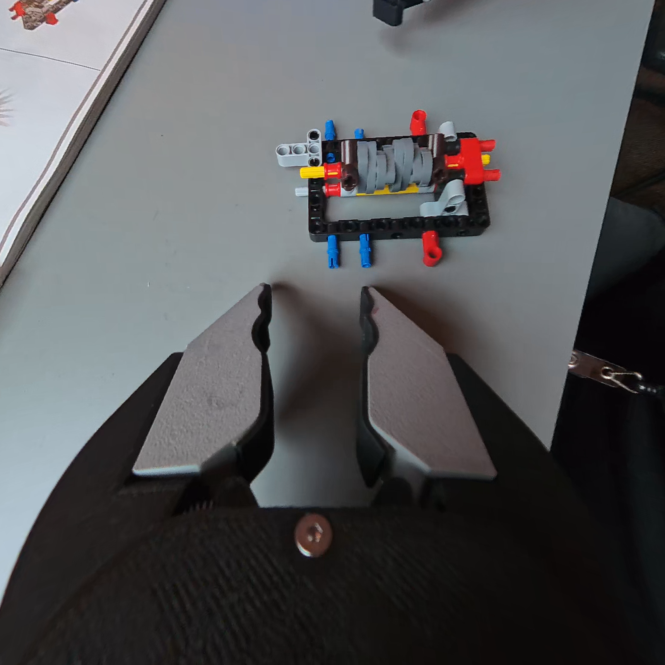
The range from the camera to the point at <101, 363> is 14.5 centimeters.
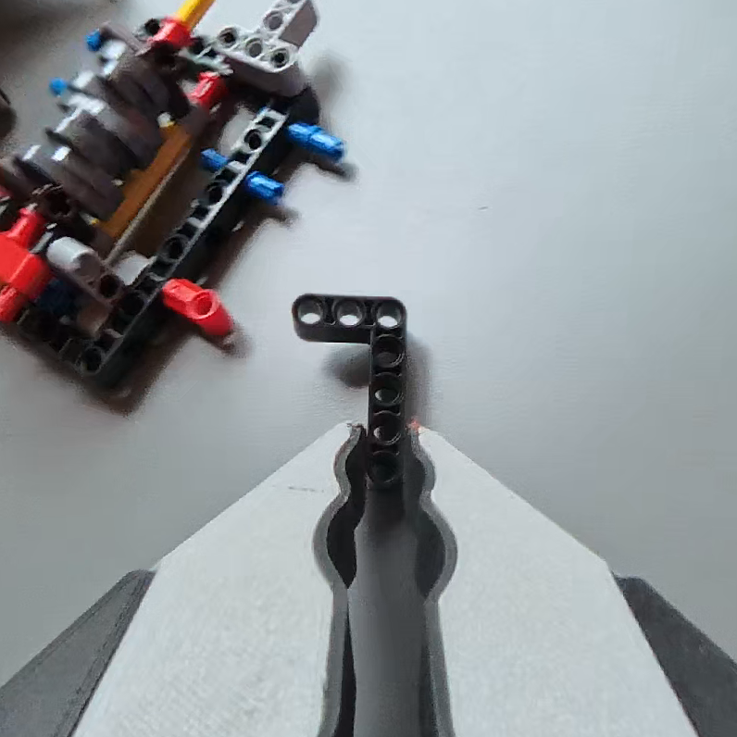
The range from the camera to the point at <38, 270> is 17.4 centimeters.
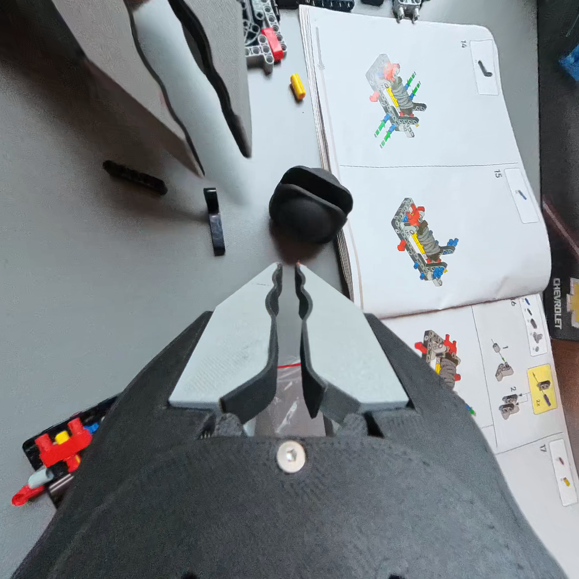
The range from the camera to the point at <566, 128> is 22.6 centimeters.
